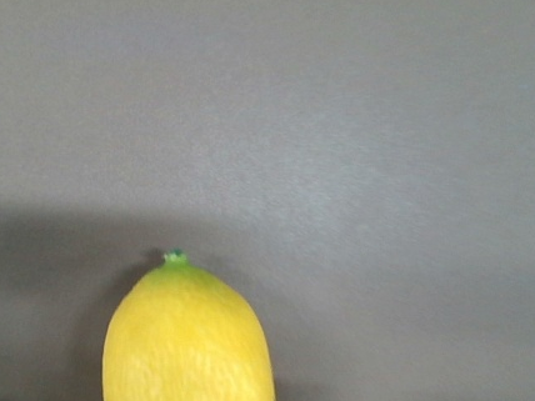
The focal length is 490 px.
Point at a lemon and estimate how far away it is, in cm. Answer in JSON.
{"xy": [186, 365], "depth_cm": 14.4}
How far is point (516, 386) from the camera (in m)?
0.211
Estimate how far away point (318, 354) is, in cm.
20.4
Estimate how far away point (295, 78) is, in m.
0.192
